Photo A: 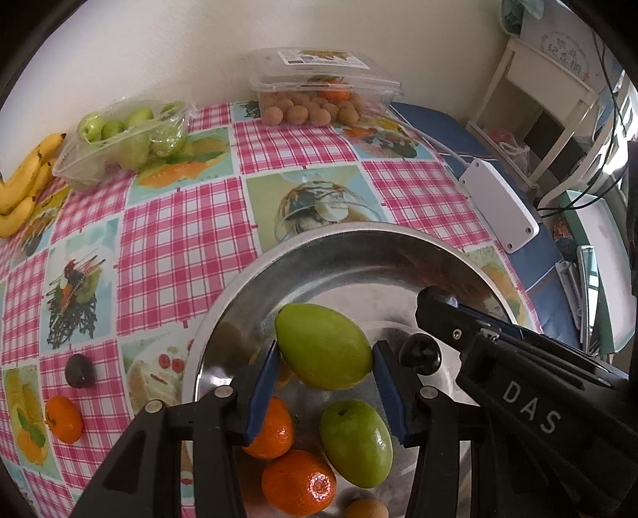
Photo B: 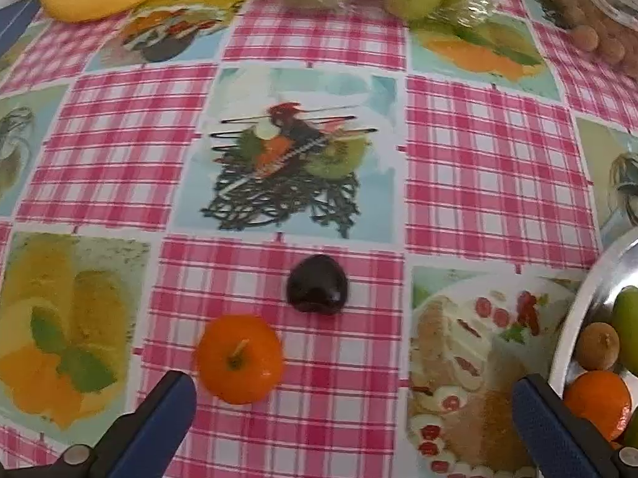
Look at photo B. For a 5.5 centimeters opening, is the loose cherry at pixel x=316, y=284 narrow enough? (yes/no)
Yes.
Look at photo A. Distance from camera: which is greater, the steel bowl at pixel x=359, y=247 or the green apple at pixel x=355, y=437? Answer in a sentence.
Of the steel bowl at pixel x=359, y=247 and the green apple at pixel x=355, y=437, the camera is farther from the steel bowl.
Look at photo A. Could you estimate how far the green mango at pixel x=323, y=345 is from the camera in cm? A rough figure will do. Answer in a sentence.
From the look of it, the green mango at pixel x=323, y=345 is 10 centimeters from the camera.
